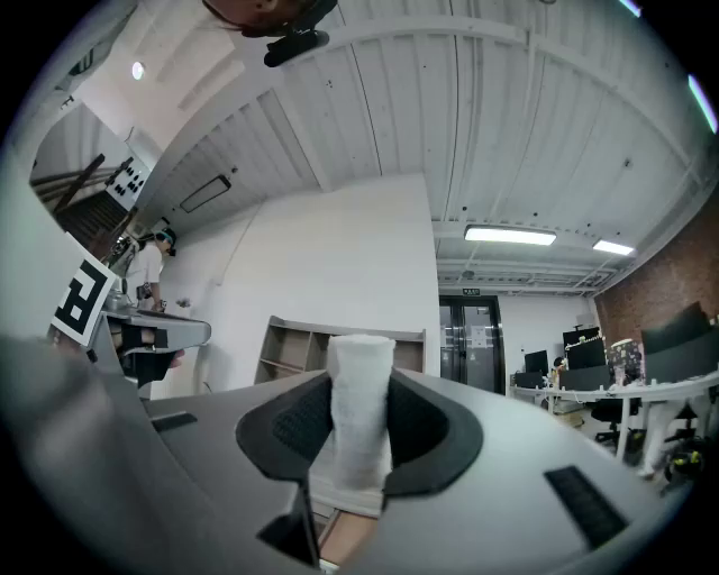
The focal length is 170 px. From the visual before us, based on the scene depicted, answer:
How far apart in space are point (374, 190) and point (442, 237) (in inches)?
43.85

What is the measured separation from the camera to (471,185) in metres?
1.499

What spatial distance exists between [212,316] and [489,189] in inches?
122.19

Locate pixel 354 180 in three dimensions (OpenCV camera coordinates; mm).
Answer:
(-77, -1129, 1643)

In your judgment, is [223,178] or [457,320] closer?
[223,178]

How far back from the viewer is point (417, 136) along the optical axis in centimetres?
118.4

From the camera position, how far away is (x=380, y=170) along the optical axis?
154.8 cm

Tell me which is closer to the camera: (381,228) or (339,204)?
(381,228)

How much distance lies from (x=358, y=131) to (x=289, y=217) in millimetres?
1056

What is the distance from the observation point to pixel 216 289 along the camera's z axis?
1410mm

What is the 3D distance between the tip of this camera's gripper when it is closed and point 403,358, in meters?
0.809

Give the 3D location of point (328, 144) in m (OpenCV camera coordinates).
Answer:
(-0.317, -1.361, 1.339)

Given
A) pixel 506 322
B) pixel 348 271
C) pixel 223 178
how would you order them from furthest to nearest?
1. pixel 506 322
2. pixel 223 178
3. pixel 348 271

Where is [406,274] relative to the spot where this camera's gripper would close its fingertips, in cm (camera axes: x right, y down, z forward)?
(27.9, -12.2, 91.3)

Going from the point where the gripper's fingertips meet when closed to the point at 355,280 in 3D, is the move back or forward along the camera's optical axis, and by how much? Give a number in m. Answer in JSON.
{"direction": "forward", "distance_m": 0.974}

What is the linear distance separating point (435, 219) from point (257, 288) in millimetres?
2144

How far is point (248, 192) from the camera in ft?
6.122

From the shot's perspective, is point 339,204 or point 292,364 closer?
point 292,364

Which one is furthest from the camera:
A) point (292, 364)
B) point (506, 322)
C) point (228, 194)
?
point (506, 322)

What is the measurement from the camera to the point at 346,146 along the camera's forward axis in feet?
4.438

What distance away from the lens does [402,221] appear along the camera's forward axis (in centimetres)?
122.3

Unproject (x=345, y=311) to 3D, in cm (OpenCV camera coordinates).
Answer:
(-9.6, 15.4, 100.0)

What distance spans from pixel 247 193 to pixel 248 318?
1.800 meters

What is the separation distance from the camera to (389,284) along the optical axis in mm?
1015

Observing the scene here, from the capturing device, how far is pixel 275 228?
156.4cm

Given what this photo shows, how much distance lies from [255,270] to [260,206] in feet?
3.697

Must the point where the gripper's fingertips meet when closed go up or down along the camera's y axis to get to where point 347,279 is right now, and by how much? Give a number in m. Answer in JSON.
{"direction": "up", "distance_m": 0.097}
